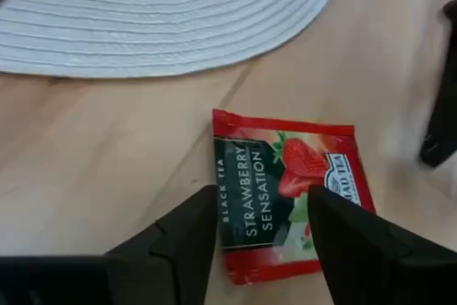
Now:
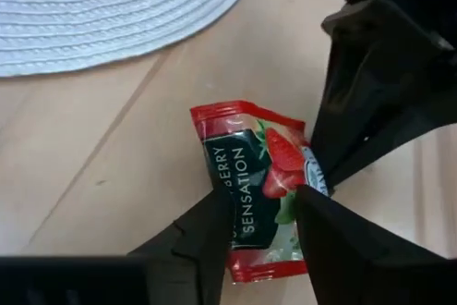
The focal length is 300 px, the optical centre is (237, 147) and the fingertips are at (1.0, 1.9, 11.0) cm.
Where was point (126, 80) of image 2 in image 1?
[218, 87]
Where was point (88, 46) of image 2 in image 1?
[186, 54]
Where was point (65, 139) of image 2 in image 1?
[166, 137]
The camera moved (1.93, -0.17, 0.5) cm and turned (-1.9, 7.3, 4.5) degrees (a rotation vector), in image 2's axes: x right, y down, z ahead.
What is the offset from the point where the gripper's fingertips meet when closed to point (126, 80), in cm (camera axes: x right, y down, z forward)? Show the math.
Same point in image 1: (218, 87)
Lens distortion: small
With the camera's turn undone = (218, 87) rotated by (1.9, -7.3, -4.5) degrees = (174, 79)
Parallax in x = 174 − 126 = 48 px
Pixels from centre = 174 − 237 = -63 px
Depth = (focal length × move right − pixels from centre × move ahead) ÷ parallax = (300 × 1.93 − (-63) × 0.5) ÷ 48 = (579 − (-31.5)) ÷ 48 = 610.5 ÷ 48 = 12.7 cm
Right of the camera = (x − centre x) × depth ÷ focal length = (126 − 237) × 12.7 ÷ 300 = -4.7 cm
Down from the camera = (y − centre y) × depth ÷ focal length = (80 − 147) × 12.7 ÷ 300 = -2.8 cm
From the fingertips = (right, down, depth) − fingertips = (-4.7, -2.8, 12.7) − (1.0, 1.9, 11.0) = (-5.7, -4.7, 1.7) cm
Is that point where the fingertips would close? no
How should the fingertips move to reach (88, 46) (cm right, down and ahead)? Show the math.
Same point in image 1: (186, 54)
Lens distortion: small
With the camera's turn undone = (186, 54) rotated by (1.9, -7.3, -4.5) degrees = (137, 46)
Parallax in x = 137 − 88 = 49 px
Pixels from centre = 137 − 237 = -100 px
Depth = (focal length × move right − pixels from centre × move ahead) ÷ parallax = (300 × 1.93 − (-100) × 0.5) ÷ 49 = (579 − (-50)) ÷ 49 = 629 ÷ 49 = 12.8 cm
Right of the camera = (x − centre x) × depth ÷ focal length = (88 − 237) × 12.8 ÷ 300 = -6.4 cm
Down from the camera = (y − centre y) × depth ÷ focal length = (46 − 147) × 12.8 ÷ 300 = -4.3 cm
From the fingertips = (right, down, depth) − fingertips = (-6.4, -4.3, 12.8) − (1.0, 1.9, 11.0) = (-7.4, -6.2, 1.8) cm
Is that point where the fingertips would close? no
